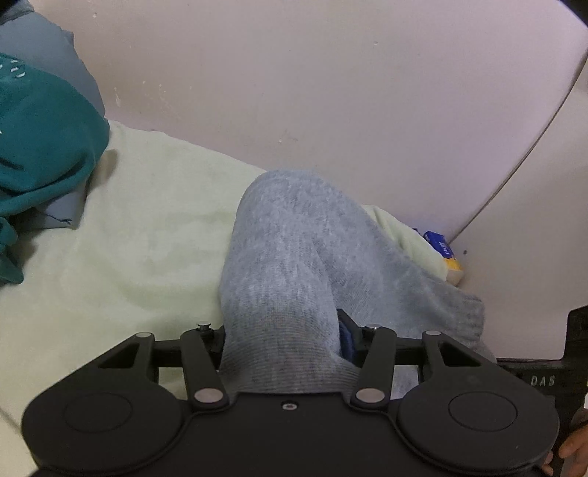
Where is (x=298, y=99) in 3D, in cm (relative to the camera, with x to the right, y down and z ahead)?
(1.4, -25.7, 40.3)

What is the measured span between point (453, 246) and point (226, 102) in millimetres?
596

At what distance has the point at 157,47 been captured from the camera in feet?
1.05

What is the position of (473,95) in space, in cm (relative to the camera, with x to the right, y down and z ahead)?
(33.5, -29.3, 35.5)

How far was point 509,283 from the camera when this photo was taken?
42.6 cm

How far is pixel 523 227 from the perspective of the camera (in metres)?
0.42

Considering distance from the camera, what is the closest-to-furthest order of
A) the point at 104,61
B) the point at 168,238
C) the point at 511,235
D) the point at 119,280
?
the point at 119,280
the point at 168,238
the point at 104,61
the point at 511,235

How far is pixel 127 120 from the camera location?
0.41 meters

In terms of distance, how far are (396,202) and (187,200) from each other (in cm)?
41.9

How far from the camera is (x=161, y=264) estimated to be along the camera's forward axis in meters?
0.24

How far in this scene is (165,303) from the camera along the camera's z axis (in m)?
0.21

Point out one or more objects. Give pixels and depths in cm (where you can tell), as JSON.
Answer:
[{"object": "wall", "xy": [330, 91], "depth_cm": 39.0}, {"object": "grey sweatshirt", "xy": [290, 241]}, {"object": "teal garment", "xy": [44, 154]}, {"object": "pale green blanket", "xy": [146, 228], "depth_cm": 26.1}]

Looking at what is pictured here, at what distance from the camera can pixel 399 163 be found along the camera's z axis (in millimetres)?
477

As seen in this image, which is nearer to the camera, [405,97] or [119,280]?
[119,280]

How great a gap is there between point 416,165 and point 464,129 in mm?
129

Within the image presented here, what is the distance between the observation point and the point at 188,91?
0.39m

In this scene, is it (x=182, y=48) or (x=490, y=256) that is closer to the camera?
(x=182, y=48)
